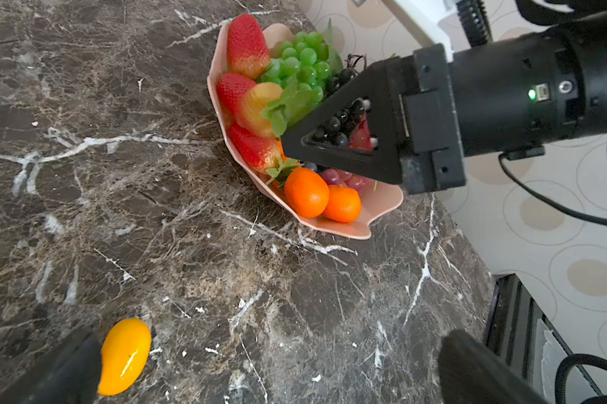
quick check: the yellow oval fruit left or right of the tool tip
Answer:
left
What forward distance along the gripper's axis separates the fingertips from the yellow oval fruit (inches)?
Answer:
2.8
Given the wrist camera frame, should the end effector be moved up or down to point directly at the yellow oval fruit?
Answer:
down
